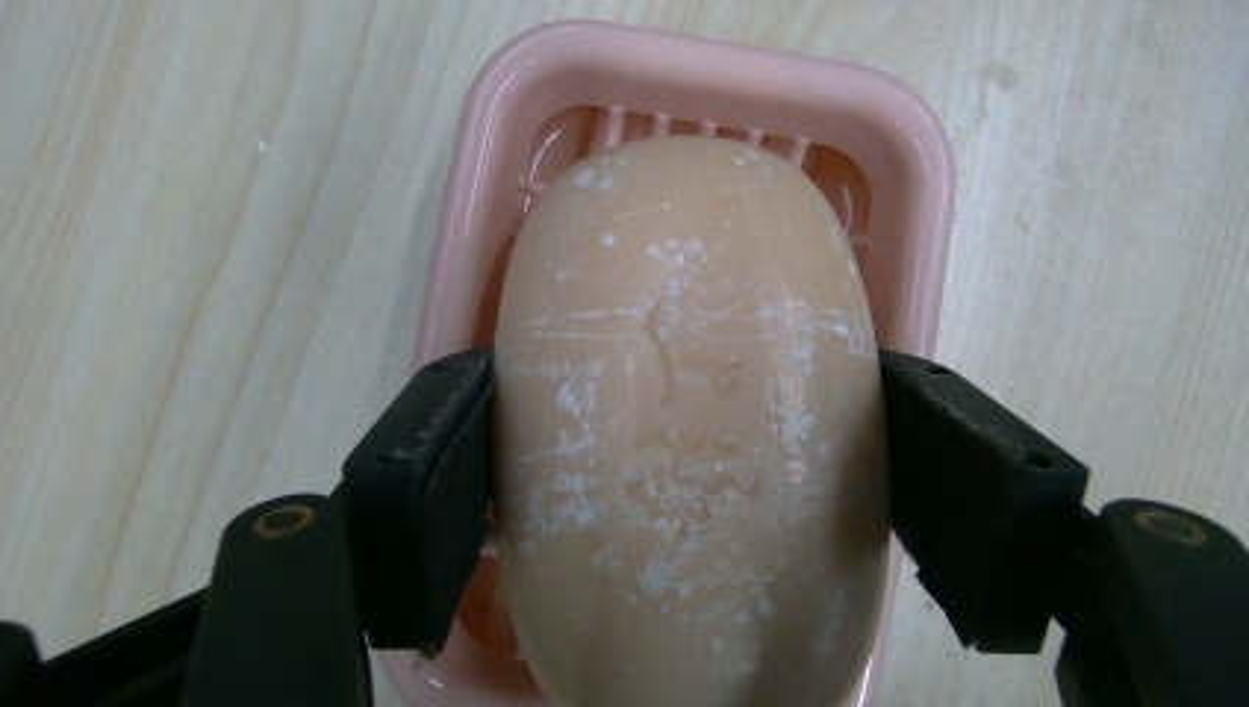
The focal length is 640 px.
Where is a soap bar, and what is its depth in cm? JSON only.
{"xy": [690, 490], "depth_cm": 7.5}
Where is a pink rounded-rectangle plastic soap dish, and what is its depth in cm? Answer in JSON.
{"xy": [590, 83], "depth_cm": 11.8}
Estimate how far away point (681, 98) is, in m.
0.117
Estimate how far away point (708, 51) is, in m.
0.114
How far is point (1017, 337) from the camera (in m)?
0.138
